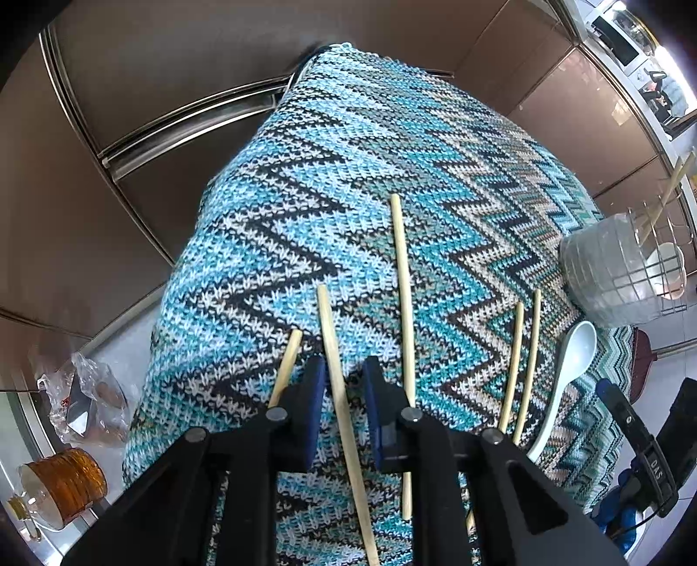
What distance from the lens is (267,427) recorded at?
0.233 feet

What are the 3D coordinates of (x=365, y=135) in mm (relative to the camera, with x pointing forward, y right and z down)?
(168, 15, -113)

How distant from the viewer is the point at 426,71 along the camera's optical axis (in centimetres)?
31.5

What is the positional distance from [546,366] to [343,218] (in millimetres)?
190

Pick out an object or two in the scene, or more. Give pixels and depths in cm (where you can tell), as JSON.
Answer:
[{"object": "amber glass jar", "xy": [65, 483]}, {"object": "blue zigzag knit cloth", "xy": [391, 144], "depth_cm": 17.2}, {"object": "plastic bag", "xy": [87, 401]}]

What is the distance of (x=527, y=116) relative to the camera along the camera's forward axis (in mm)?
655

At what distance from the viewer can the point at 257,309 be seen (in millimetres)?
121

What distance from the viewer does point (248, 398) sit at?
0.358ft

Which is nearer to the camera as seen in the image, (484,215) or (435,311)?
(435,311)

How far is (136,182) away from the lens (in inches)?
8.01

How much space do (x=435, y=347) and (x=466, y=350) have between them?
23 millimetres

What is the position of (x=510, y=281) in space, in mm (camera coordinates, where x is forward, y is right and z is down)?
(170, 121, -9)

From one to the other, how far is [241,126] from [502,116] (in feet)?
1.053

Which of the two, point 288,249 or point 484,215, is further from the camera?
point 484,215

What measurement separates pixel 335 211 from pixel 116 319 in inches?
20.67

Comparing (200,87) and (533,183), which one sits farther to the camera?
(533,183)

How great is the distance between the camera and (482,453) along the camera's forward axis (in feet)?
0.199

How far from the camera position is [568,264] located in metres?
0.188
